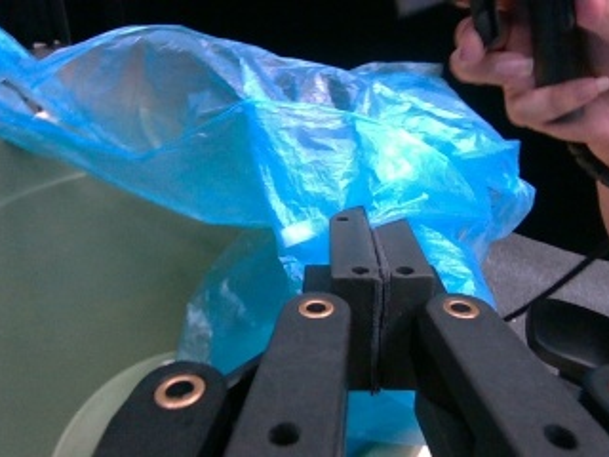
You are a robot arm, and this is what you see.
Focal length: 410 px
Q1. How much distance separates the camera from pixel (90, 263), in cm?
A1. Estimated at 23.9cm.

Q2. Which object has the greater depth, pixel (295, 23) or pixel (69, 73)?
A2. I'd go with pixel (295, 23).

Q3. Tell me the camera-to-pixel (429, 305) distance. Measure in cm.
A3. Pixel (429, 305) sits about 7.2cm away.

